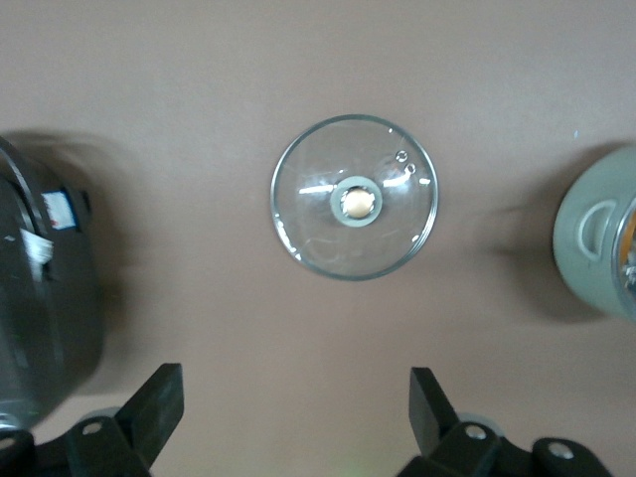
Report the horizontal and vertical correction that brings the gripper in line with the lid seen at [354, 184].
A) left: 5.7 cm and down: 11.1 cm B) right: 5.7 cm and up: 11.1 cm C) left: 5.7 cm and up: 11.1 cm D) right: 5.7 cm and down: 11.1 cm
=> B
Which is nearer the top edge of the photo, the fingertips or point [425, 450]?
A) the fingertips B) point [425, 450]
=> A
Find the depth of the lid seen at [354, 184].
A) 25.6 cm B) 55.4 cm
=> B
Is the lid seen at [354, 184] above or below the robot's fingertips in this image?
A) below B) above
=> B
